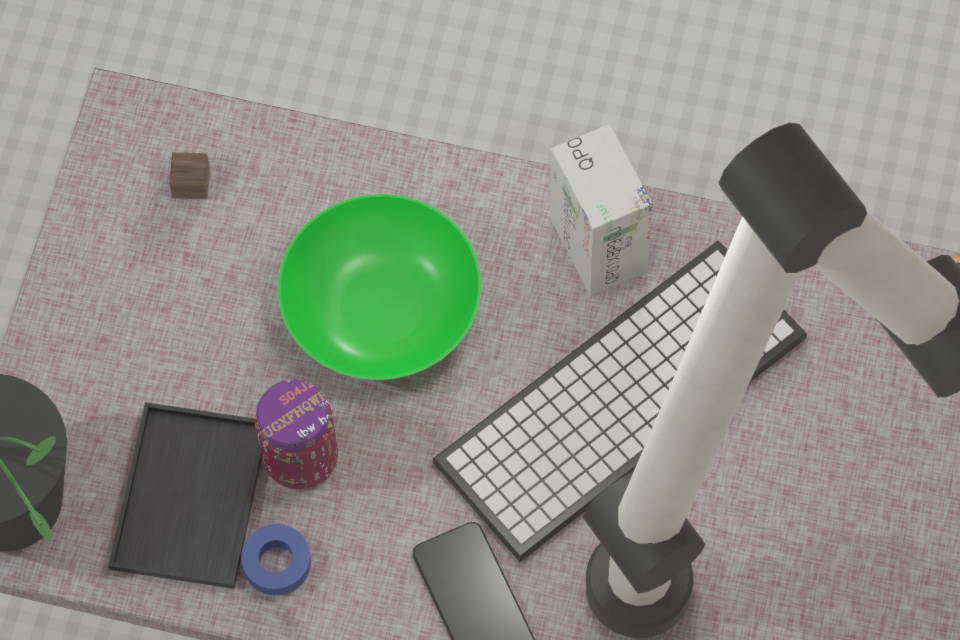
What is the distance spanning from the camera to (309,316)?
10.000 ft

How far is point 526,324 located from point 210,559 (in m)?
0.382

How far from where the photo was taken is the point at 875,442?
118.32 inches

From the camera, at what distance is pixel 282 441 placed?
2.896 m

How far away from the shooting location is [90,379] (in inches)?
119.86

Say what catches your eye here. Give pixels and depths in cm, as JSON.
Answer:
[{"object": "jar", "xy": [296, 434], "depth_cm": 289.8}]

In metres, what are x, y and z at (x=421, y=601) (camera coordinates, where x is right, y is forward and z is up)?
(-0.054, 2.949, -0.262)

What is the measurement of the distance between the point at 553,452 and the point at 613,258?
19.4 cm

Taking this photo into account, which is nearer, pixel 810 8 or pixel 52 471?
pixel 52 471

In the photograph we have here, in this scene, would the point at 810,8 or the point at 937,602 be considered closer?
the point at 937,602

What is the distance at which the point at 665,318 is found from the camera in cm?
304.2

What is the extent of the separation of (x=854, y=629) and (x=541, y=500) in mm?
314

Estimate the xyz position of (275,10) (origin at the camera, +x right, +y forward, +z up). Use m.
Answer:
(-0.252, 3.906, 0.382)

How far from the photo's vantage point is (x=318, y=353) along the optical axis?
3016 mm

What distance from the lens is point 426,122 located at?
384.0 cm

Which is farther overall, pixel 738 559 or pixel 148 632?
pixel 148 632

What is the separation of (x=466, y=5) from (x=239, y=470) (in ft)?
3.507

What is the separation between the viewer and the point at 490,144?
12.554 ft
